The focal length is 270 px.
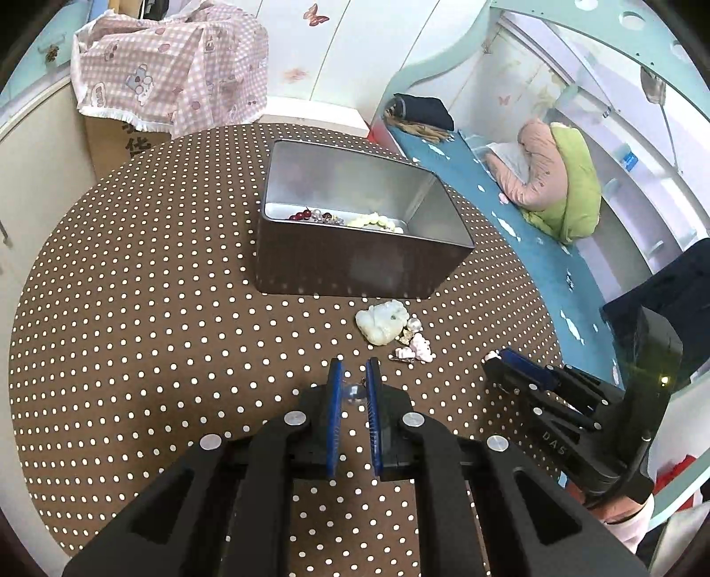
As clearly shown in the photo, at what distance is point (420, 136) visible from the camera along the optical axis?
3.926 ft

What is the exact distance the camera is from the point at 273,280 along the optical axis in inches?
6.91

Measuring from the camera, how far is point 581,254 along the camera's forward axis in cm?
128.6

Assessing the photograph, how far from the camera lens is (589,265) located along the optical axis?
1.24 meters

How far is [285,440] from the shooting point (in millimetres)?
64

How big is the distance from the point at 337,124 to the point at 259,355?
1.26 m

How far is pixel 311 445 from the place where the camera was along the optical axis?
2.63 inches

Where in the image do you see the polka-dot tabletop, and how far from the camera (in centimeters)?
(133, 311), 14.2 centimeters

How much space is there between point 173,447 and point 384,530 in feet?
0.44

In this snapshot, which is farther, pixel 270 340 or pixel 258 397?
pixel 270 340

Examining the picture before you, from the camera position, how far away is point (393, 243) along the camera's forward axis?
0.530ft

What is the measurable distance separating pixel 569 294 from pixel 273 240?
1.29 metres

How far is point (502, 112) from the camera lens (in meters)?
1.31

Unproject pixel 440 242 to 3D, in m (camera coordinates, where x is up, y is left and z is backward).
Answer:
(0.035, -0.054, -0.167)

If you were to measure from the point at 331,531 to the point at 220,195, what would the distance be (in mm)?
276

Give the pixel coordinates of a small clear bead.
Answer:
[353,392]

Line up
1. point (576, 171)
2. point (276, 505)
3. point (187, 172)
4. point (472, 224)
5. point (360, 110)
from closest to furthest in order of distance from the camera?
point (276, 505) → point (187, 172) → point (472, 224) → point (576, 171) → point (360, 110)

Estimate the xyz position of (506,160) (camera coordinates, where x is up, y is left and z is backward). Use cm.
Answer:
(75.3, -82.2, -120.1)

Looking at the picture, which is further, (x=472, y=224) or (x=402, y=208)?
(x=472, y=224)
